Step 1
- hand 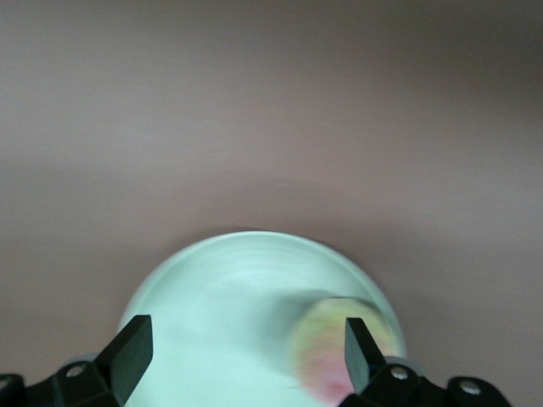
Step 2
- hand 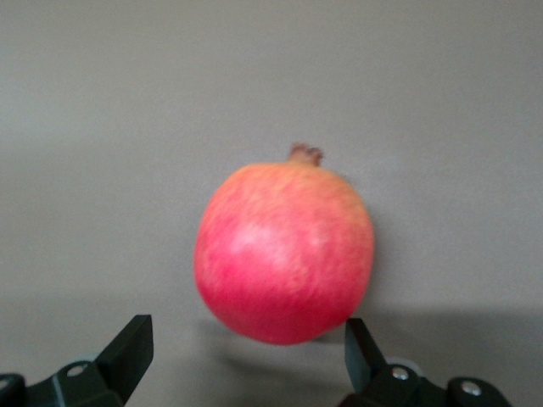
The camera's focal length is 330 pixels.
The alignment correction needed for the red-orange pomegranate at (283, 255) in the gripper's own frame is 1.4 cm right and 4.6 cm up.
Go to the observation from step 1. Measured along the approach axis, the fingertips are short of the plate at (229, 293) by 11.0 cm.
